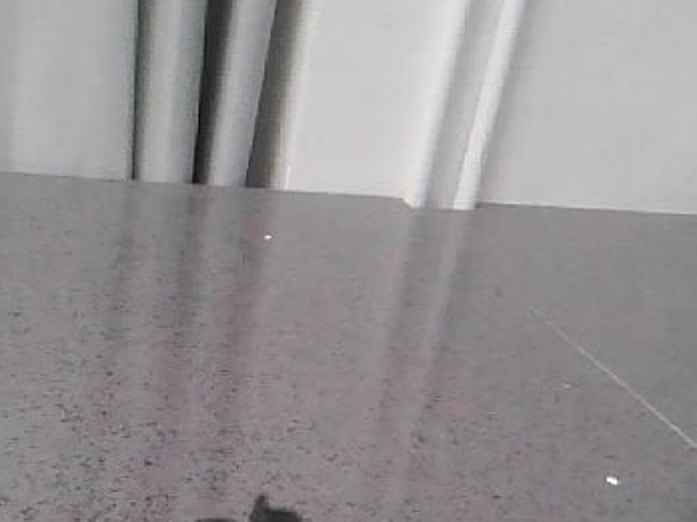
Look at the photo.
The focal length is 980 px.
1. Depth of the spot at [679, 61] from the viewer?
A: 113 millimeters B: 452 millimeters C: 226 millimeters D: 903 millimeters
D
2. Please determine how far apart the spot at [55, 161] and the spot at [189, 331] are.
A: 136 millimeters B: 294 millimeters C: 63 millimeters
B
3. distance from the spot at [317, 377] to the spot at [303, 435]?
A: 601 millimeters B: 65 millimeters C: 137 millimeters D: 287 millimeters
B
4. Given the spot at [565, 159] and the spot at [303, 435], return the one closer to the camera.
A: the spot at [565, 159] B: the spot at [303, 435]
B
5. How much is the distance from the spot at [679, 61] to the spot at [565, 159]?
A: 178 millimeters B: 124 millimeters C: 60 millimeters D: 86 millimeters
B
